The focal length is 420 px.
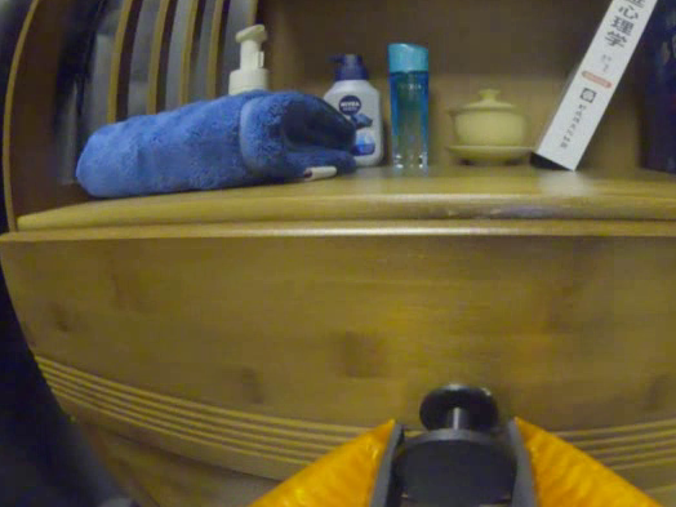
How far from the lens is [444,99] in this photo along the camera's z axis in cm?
62.5

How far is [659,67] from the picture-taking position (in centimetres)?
33.0

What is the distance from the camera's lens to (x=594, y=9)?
1.628ft

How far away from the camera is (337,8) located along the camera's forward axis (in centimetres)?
63.3

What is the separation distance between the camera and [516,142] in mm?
529

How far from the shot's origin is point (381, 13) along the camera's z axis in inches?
24.18

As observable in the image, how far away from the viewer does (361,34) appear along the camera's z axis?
2.082 feet

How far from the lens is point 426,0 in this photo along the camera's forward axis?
23.03 inches

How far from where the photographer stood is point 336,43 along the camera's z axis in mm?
652
